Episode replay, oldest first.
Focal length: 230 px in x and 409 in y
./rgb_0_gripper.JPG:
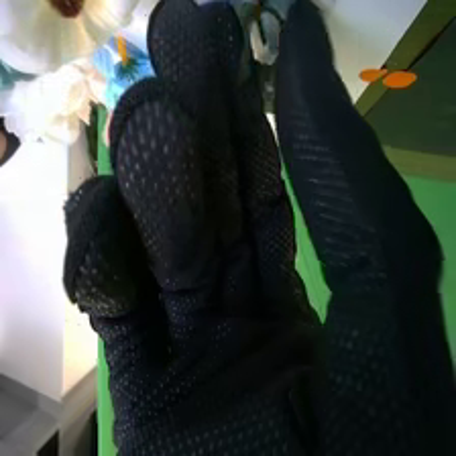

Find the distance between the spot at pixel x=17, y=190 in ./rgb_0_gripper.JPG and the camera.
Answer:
About 2.27 meters
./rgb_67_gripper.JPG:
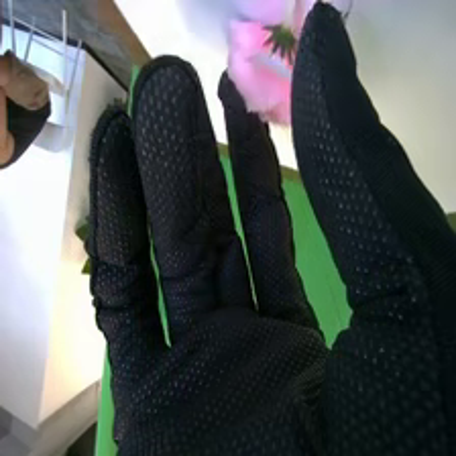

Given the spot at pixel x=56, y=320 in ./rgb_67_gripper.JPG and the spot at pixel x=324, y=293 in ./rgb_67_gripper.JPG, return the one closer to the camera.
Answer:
The spot at pixel x=324, y=293 in ./rgb_67_gripper.JPG
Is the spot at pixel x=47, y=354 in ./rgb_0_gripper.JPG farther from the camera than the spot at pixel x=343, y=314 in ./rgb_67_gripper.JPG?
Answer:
Yes
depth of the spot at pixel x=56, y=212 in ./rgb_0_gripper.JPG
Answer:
About 2.26 meters
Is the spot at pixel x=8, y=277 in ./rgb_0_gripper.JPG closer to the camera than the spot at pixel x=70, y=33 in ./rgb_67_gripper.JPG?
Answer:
No
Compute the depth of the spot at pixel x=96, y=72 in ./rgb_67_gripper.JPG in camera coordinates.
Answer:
About 2.24 meters
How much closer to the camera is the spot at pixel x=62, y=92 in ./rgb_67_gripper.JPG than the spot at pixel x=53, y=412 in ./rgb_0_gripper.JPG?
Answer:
0.38 meters
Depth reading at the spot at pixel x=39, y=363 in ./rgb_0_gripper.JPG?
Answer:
About 2.38 meters
